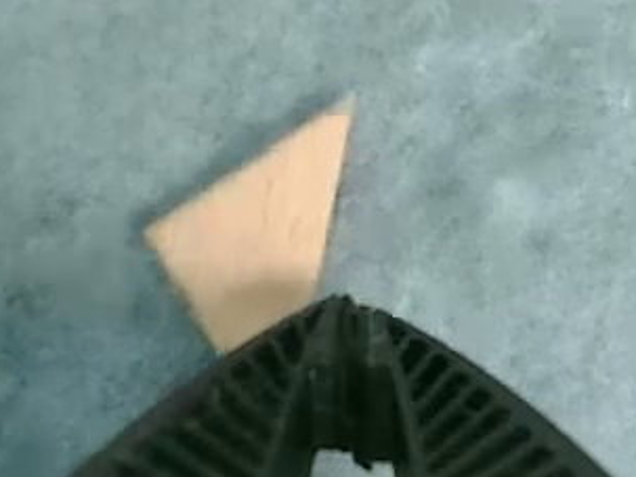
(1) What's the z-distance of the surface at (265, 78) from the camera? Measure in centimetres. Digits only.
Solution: 14.2
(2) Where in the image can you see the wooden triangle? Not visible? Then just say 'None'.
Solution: (263, 223)
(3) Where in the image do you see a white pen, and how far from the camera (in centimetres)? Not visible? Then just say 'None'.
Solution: None
